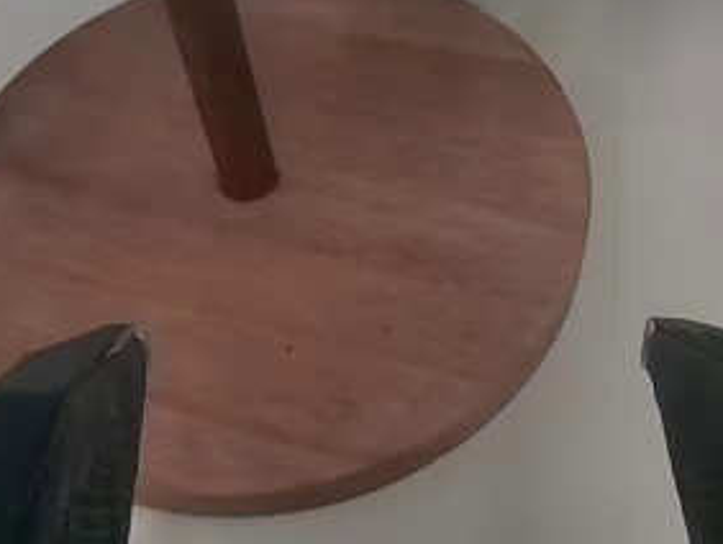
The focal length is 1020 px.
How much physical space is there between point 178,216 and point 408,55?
2.61 inches

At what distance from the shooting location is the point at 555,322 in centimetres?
19.4

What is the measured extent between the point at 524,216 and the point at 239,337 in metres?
0.062

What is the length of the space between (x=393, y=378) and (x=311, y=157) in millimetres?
57

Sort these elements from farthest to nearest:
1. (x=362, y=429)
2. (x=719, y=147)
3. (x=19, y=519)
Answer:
1. (x=719, y=147)
2. (x=362, y=429)
3. (x=19, y=519)

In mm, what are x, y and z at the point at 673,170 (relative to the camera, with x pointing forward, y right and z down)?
(223, 67, -22)

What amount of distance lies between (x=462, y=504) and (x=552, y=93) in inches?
3.68

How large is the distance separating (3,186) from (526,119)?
0.383ft

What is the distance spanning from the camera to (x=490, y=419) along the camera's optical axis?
0.630 ft

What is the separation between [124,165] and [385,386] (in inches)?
3.20

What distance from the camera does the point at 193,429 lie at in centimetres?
18.7

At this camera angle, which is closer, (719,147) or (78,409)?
(78,409)

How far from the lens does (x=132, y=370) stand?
3.96 inches

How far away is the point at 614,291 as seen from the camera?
0.679ft

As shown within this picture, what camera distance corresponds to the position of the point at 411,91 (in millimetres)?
229

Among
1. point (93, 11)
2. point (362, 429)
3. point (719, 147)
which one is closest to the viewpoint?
point (362, 429)

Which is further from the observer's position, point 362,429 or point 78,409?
point 362,429

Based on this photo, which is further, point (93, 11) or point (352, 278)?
point (93, 11)

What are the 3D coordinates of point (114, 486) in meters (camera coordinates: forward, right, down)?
(0.089, -0.022, 0.019)

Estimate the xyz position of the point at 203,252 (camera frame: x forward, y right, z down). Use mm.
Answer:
(209, -33, -4)

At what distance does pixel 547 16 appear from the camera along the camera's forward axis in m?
0.253

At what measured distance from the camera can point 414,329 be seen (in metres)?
0.194

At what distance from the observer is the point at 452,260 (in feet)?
0.663
